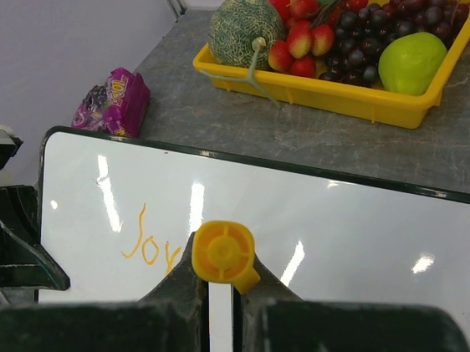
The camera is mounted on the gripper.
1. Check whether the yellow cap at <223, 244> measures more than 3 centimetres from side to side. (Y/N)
N
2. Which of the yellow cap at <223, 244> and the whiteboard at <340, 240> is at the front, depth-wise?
the yellow cap
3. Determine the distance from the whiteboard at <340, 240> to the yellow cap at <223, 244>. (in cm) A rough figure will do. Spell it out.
fourteen centimetres
